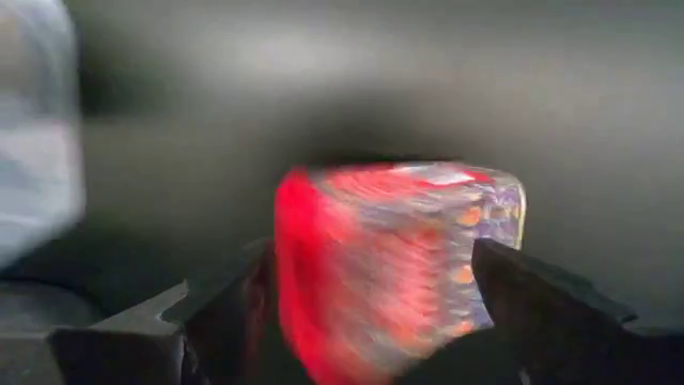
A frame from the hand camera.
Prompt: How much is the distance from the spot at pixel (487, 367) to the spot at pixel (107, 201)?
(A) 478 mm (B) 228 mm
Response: B

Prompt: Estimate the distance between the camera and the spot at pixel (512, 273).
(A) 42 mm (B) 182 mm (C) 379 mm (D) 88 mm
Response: D

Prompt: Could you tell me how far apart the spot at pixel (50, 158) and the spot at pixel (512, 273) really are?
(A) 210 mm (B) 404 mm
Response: A

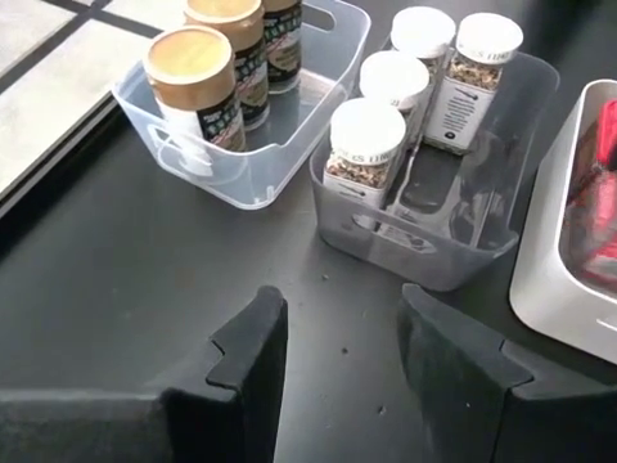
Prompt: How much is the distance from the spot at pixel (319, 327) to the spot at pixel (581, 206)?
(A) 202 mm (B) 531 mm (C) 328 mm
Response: A

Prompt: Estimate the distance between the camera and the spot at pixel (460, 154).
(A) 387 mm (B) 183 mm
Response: A

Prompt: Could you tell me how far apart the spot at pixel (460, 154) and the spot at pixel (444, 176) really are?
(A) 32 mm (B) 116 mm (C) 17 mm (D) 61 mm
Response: A

